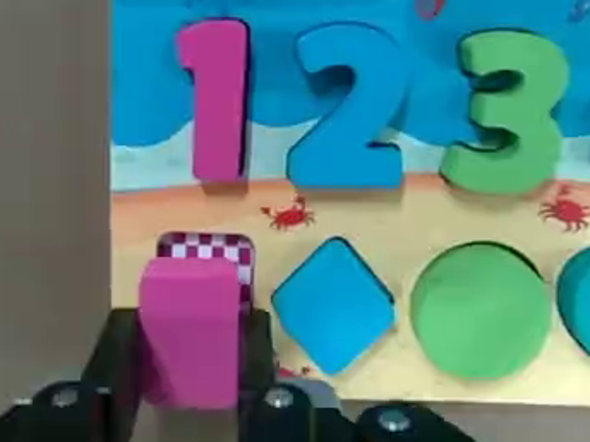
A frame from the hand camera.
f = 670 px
Q1. For a two-finger grasp, how wide is the blue diamond?
A1. About 26 millimeters.

